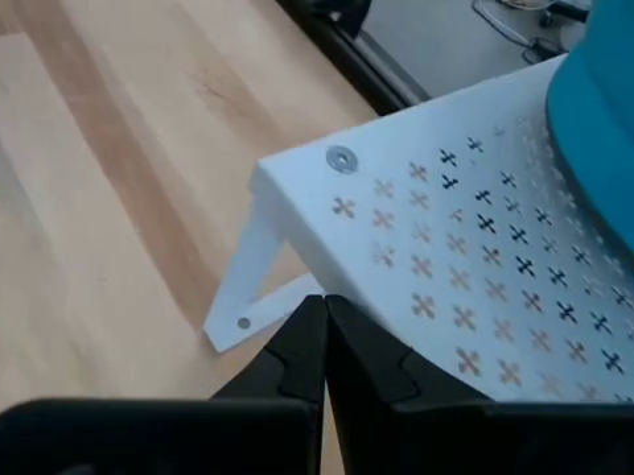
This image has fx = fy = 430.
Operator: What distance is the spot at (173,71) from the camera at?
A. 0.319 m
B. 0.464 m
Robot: A
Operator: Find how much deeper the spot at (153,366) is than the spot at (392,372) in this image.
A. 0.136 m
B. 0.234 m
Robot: A
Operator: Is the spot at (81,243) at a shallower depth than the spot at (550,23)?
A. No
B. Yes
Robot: B
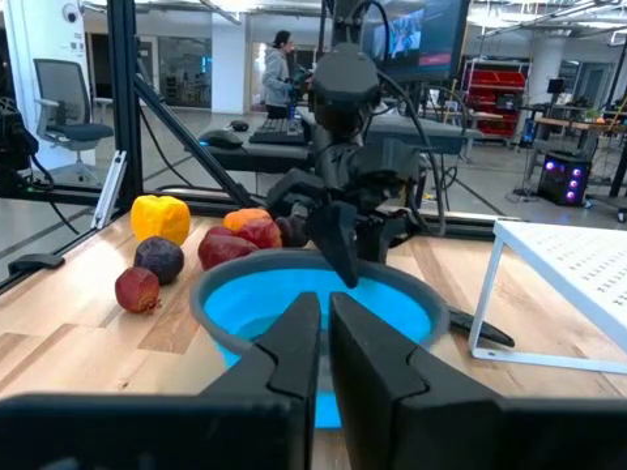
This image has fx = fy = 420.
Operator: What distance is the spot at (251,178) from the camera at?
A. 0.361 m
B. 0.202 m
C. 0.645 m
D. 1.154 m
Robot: D
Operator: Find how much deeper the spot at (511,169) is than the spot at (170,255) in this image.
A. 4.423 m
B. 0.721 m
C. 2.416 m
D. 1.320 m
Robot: A
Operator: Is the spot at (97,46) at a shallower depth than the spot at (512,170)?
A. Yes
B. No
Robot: A
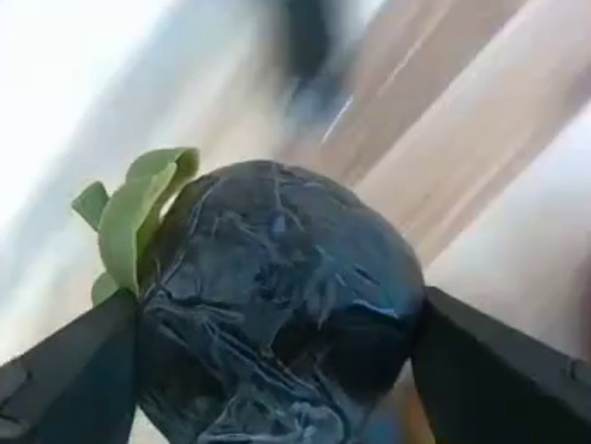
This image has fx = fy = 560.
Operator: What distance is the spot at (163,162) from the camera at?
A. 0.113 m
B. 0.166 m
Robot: A
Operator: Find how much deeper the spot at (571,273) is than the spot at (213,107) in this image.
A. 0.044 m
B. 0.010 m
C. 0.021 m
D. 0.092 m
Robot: A
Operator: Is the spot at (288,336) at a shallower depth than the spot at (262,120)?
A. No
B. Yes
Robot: B
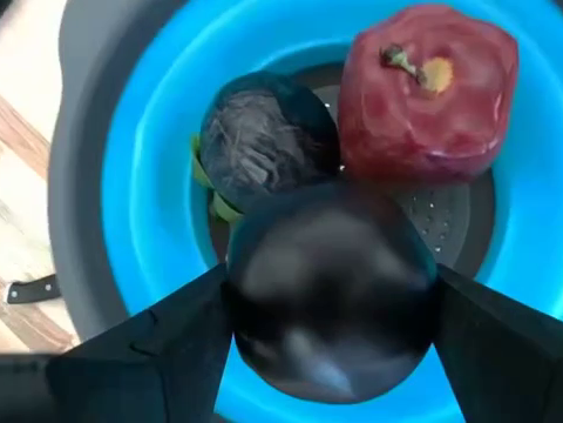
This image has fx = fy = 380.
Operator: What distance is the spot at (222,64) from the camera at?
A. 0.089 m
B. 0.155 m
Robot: B
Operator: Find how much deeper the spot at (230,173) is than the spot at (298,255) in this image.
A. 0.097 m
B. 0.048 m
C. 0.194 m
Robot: B
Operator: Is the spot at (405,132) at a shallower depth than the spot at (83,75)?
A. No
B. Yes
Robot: B
